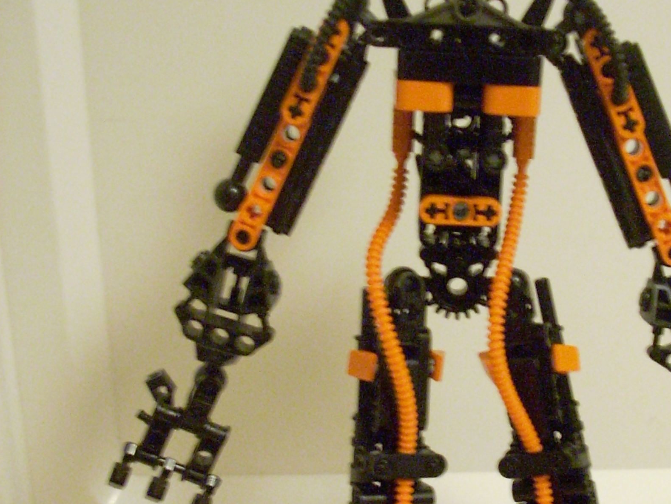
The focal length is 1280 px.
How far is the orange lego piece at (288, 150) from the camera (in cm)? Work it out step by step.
Opposite edges: (338, 21), (238, 251)
Real size: about 6.9 cm
Apparent size = sqrt((338 - 238)^2 + (251 - 21)^2) = 251 px
Depth = focal length * real size / apparent size = 1280 * 6.9 / 251 = 35.2 cm
